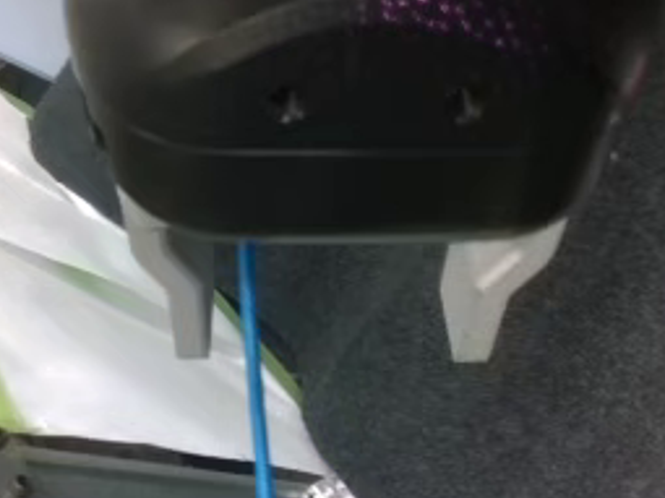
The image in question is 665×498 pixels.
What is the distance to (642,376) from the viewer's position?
53.5 centimetres

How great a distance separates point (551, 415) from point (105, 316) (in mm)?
327

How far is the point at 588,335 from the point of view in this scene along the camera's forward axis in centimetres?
55.8

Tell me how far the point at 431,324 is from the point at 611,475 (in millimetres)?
166

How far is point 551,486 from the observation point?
543 mm

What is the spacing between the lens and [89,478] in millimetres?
391

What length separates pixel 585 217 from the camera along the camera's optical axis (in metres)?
0.584

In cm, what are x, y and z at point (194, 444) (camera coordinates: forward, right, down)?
(49.0, -8.7, 12.3)

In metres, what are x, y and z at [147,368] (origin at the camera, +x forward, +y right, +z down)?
(0.551, -0.131, 0.085)

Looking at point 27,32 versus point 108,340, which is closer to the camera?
point 108,340

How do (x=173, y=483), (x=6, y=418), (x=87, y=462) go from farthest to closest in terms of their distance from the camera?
(x=173, y=483)
(x=87, y=462)
(x=6, y=418)

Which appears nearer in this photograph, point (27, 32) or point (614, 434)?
point (614, 434)

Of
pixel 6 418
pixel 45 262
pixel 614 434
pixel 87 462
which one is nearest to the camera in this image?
pixel 6 418

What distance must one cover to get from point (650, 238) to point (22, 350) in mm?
413

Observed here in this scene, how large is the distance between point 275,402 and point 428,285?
179mm

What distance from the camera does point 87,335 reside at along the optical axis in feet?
1.717

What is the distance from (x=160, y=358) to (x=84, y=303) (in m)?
0.071

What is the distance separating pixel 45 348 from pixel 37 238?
0.597ft

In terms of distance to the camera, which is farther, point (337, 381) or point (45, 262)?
point (337, 381)

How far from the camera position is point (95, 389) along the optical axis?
460 millimetres

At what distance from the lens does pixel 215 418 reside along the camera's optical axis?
557 millimetres

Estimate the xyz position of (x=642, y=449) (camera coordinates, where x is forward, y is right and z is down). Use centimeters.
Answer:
(52.4, 20.0, 13.0)

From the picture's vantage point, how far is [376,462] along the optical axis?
600 millimetres
